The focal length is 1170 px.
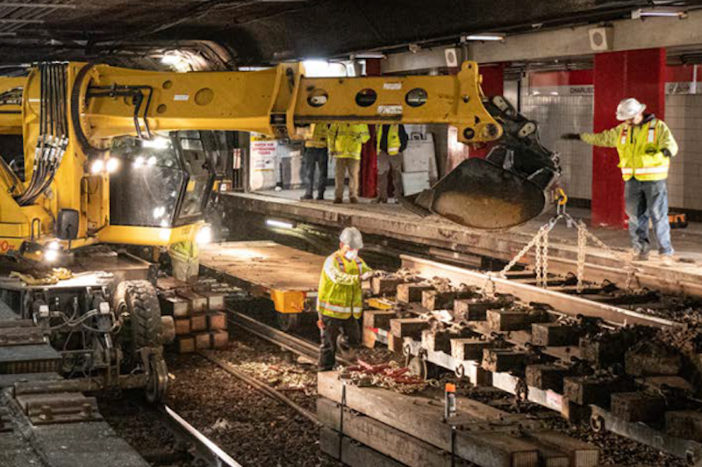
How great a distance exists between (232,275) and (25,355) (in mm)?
7940

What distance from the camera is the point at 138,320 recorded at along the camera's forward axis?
11531 mm

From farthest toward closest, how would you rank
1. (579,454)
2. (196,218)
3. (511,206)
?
(196,218) > (511,206) > (579,454)

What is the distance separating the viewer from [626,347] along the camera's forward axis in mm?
8938

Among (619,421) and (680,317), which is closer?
(619,421)

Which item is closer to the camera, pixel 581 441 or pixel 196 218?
pixel 581 441

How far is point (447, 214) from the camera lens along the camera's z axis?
9.82 meters

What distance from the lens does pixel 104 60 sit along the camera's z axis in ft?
68.2

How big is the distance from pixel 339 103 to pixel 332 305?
216cm

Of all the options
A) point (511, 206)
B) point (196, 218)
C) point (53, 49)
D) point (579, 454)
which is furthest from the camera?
point (53, 49)

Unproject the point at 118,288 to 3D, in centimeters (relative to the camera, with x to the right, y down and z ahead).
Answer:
(-237, 56, 1198)

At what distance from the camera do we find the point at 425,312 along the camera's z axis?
11523mm

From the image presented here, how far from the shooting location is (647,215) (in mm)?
13180

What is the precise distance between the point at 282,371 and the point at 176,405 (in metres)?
1.64

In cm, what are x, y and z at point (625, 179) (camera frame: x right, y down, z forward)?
(309, -61, 1323)

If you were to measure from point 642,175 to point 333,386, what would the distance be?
16.4 ft

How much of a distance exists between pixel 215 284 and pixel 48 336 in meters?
4.34

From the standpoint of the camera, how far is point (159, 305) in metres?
12.4

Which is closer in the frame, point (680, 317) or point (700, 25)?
point (680, 317)

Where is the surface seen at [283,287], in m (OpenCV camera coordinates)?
(-0.79, 0.64, 13.88)

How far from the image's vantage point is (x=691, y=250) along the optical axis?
1416cm

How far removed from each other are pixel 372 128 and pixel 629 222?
30.1 feet

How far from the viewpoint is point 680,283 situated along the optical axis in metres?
11.9
